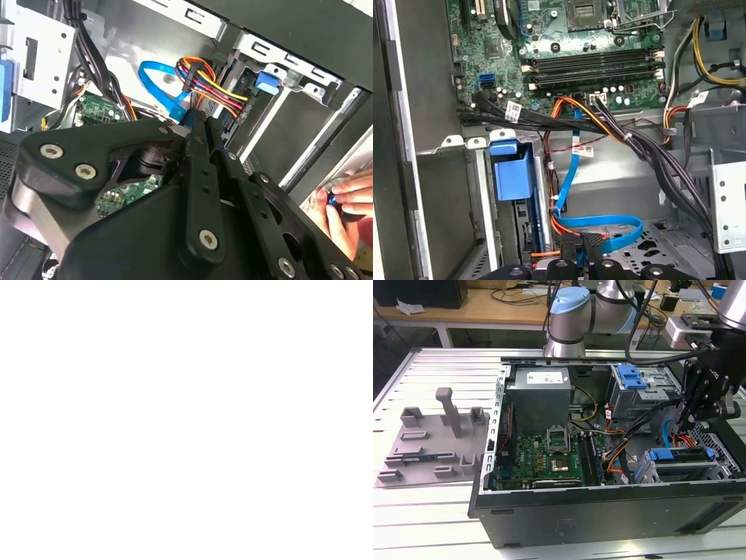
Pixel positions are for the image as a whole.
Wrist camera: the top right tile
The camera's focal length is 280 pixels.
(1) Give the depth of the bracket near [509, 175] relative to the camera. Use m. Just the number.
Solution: 0.186
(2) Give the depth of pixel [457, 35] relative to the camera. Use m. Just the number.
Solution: 0.318
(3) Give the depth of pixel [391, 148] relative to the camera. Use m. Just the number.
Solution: 0.169
